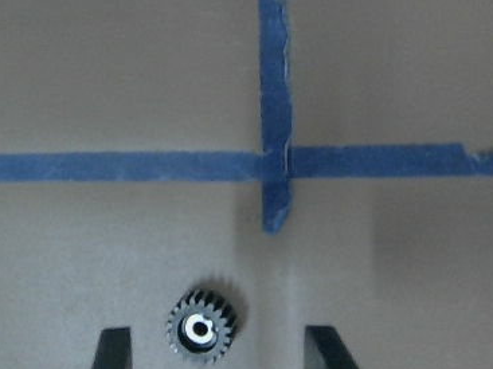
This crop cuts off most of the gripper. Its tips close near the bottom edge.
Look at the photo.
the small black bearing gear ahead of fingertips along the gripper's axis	0.045 m
